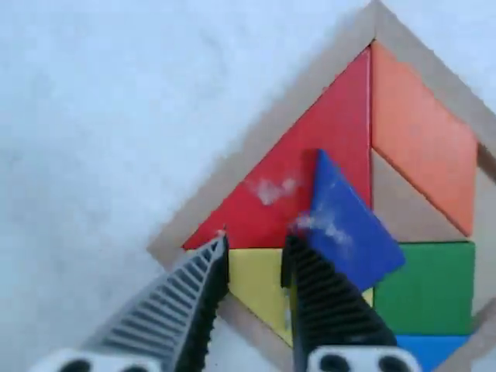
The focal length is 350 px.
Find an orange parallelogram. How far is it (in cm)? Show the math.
Position in the image: (422, 139)
Edges: (393, 166), (449, 112)
Apparent span = √((449 − 393)² + (166 − 112)²) = 78 px
Real span ≈ 2.3 cm
Depth = focal length × real span ÷ apparent span = 350 × 2.3 ÷ 78 = 10.3 cm
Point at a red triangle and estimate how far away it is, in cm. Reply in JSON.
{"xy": [310, 163], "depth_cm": 11.6}
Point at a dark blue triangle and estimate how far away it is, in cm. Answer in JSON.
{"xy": [353, 225], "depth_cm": 11.6}
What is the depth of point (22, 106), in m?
0.121
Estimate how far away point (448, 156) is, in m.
0.113
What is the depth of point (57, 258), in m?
0.132
